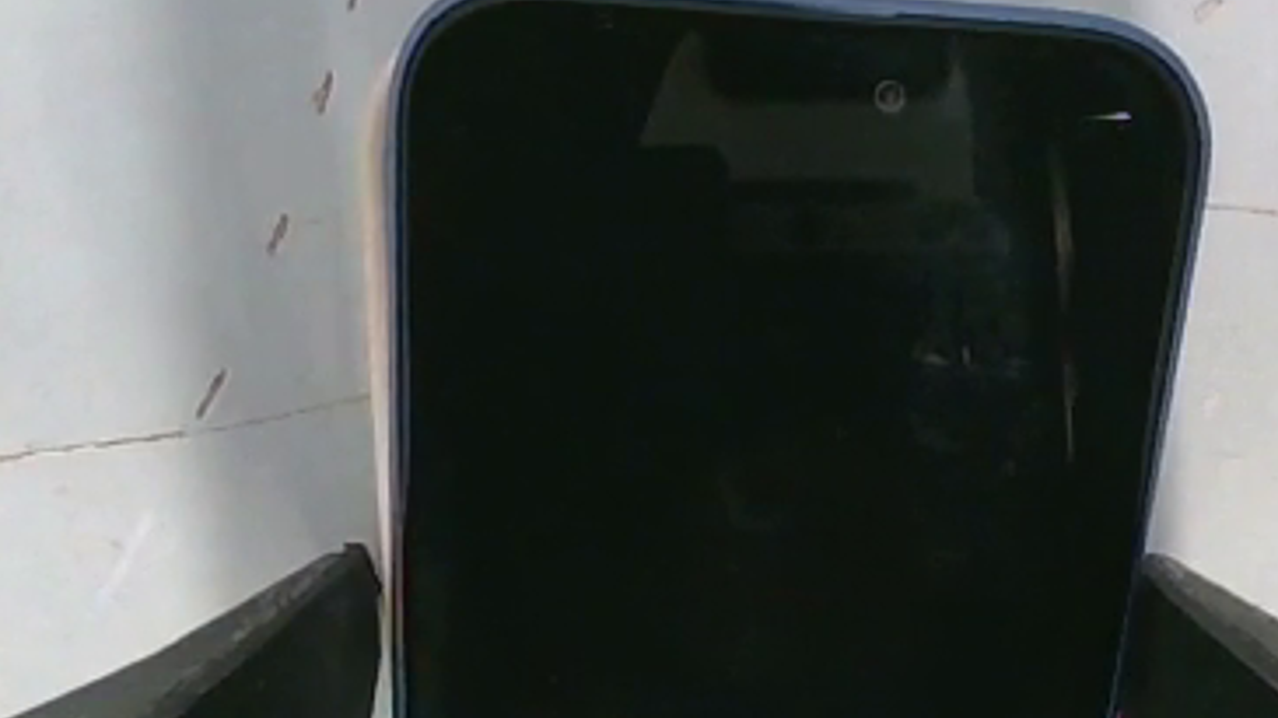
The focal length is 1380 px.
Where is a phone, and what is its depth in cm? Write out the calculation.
Position in the image: (789, 288)
Edge pixels: (393, 618), (1122, 618)
Apparent span = 1122 - 393 = 729 px
Real span ≈ 7.5 cm
Distance = focal length * real span / apparent span = 1380 * 7.5 / 729 = 14.2 cm
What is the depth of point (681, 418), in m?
0.13
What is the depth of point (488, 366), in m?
0.13
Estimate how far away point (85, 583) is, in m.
0.16
